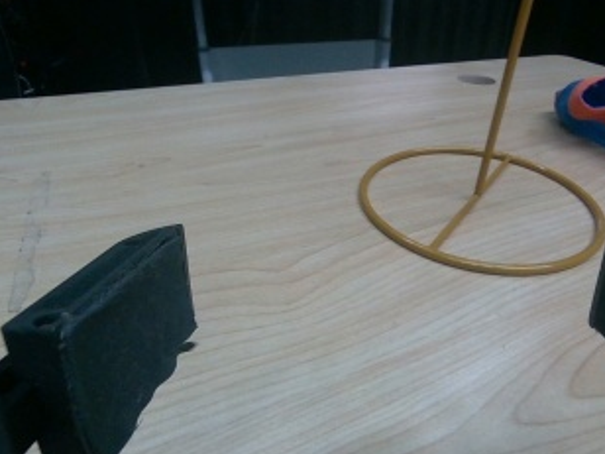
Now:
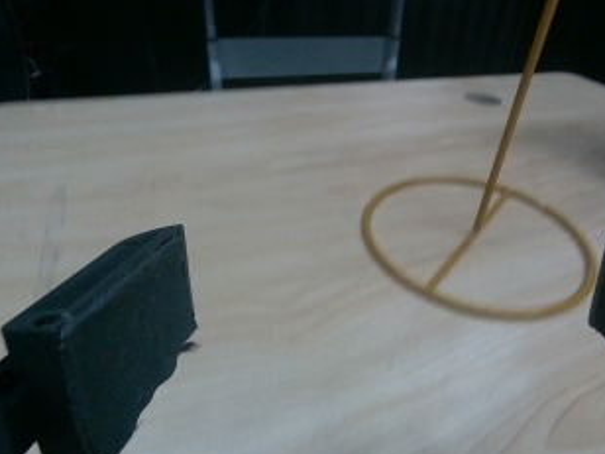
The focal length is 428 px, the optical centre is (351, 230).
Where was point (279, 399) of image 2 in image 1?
[278, 360]
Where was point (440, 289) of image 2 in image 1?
[444, 250]
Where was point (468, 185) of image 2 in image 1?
[466, 155]
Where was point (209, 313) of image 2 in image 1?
[201, 282]
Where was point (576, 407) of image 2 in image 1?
[597, 356]
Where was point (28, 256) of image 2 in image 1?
[9, 236]
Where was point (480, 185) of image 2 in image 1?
[478, 154]
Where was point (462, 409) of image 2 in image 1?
[475, 362]
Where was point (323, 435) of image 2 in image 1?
[326, 393]
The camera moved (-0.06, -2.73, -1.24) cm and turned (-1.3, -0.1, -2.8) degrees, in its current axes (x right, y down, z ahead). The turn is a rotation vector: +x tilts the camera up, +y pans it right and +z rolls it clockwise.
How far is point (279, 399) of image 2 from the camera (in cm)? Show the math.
Match in image 1: (278, 360)
Lens distortion: small
Without the rotation = (278, 360) rotated by (1.3, 0.1, 2.8) degrees = (273, 346)
Disparity in y = 346 − 399 = -53 px
Pixels from centre = 346 − 230 = 116 px
Depth = (focal length × move down − pixels from centre × move ahead) / disparity = (428 × (-2.73) − 116 × (-1.24)) / (-53) = (-1168.44 − (-143.84)) / (-53) = -1024.6 / (-53) = 19.3 cm
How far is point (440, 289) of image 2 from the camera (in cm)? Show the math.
Match in image 1: (444, 250)
Lens distortion: small
Without the rotation = (444, 250) rotated by (1.3, 0.1, 2.8) degrees = (444, 245)
Disparity in y = 245 − 289 = -44 px
Pixels from centre = 245 − 230 = 15 px
Depth = (focal length × move down − pixels from centre × move ahead) / disparity = (428 × (-2.73) − 15 × (-1.24)) / (-44) = (-1168.44 − (-18.6)) / (-44) = -1149.84 / (-44) = 26.1 cm
